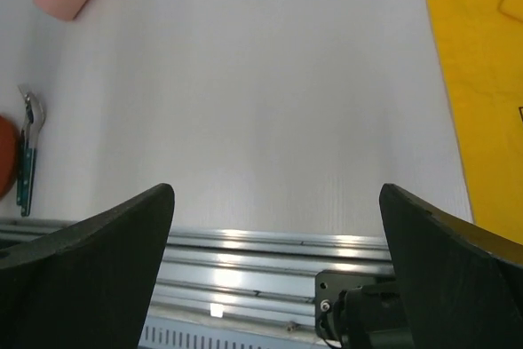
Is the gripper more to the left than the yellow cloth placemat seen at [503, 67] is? yes
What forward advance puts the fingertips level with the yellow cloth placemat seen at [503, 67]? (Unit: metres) approx. 0.201 metres
